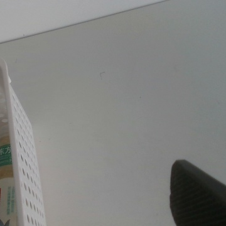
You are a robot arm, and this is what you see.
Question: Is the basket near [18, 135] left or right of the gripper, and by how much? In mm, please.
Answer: 63 mm to the left

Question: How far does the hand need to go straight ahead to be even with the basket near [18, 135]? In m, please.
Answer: about 0.158 m

